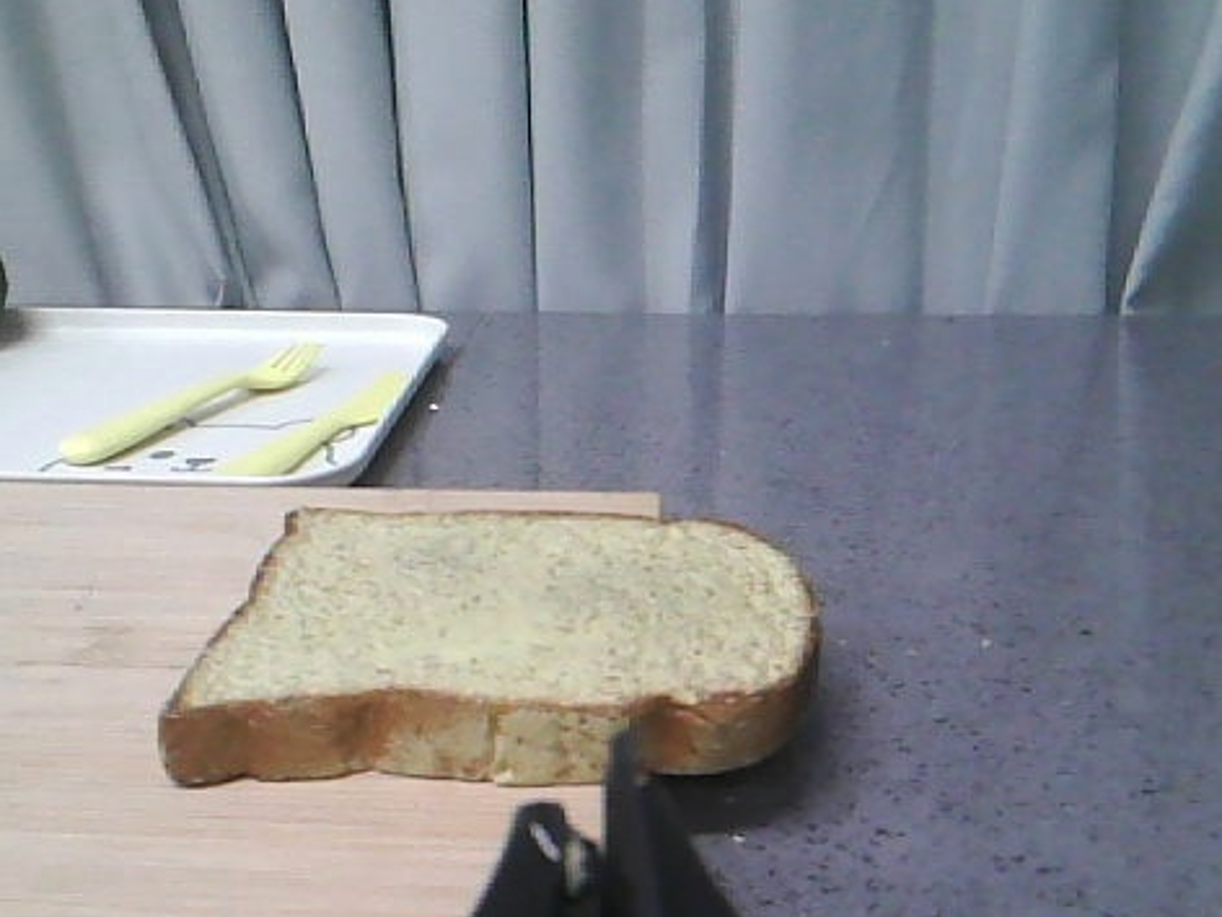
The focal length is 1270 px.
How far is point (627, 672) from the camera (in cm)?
27.8
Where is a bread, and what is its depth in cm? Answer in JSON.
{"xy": [516, 643], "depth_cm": 29.3}
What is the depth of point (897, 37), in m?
0.681
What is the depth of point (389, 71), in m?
0.732
